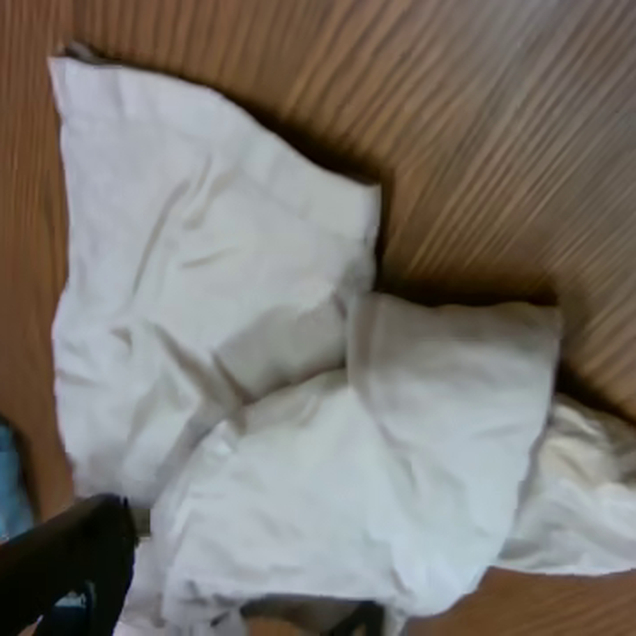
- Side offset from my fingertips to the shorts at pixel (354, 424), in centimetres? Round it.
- left by 2 cm
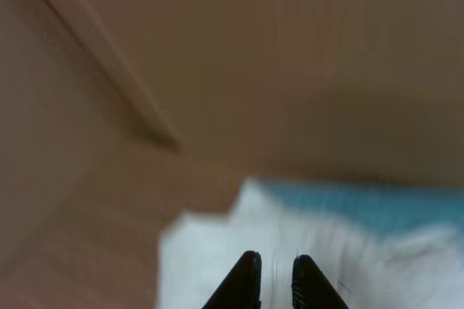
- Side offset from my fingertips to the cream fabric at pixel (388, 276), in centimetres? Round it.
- right by 9 cm
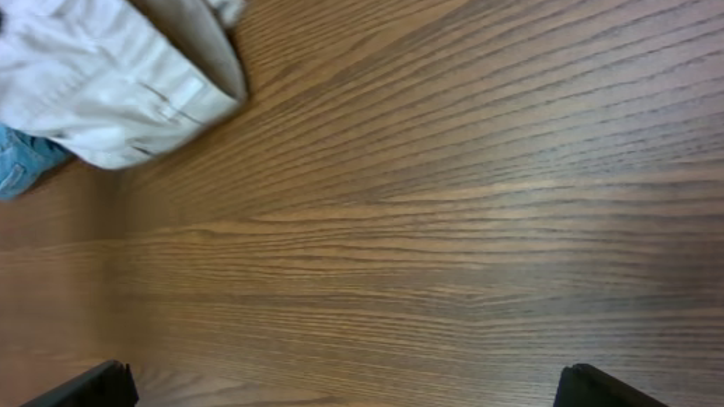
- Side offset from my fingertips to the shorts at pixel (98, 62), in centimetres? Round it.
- left by 19 cm
